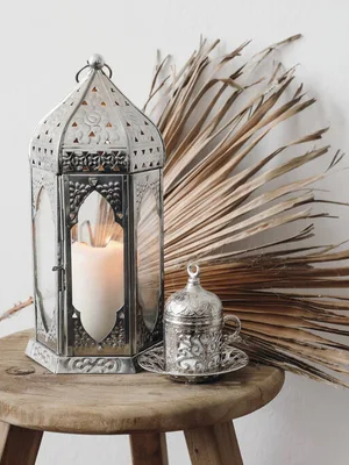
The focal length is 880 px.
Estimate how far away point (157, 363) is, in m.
1.12
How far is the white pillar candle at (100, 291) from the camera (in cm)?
111.1
